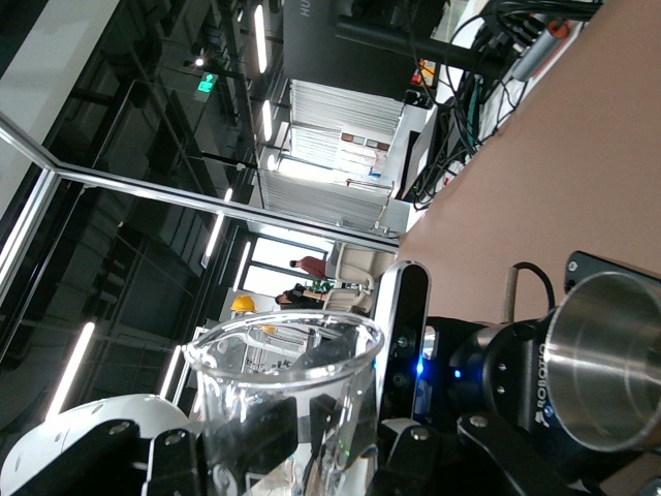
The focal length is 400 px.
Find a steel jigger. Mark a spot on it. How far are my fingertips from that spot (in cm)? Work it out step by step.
Where the fingertips would meet: pixel (306, 395), depth ≈ 16.4 cm
Steel jigger: pixel (606, 363), depth ≈ 14.2 cm
Forward = object depth - fingertip depth = 14.2 - 16.4 = -2.2 cm
Right of the fingertips ≈ 10.9 cm
Down from the fingertips ≈ -1.9 cm
Distance = sqrt(forward^2 + right^2 + down^2) = sqrt((-2.2)^2 + 10.9^2 + (-1.9)^2) = 11.3 cm
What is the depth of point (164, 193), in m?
1.283
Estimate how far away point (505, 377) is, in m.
0.189
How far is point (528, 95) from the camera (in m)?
0.605
